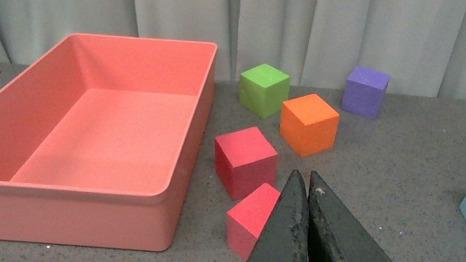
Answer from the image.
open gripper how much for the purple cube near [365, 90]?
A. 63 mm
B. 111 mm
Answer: A. 63 mm
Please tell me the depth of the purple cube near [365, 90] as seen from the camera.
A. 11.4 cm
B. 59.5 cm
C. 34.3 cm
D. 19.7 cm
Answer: B. 59.5 cm
